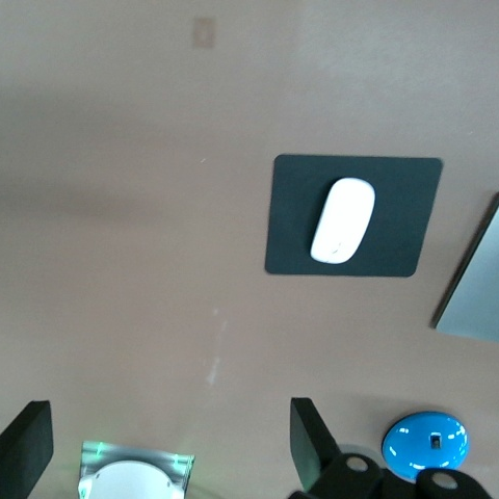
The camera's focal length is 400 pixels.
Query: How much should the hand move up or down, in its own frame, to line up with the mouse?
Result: Up 10.1 centimeters
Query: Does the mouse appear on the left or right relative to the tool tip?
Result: Right
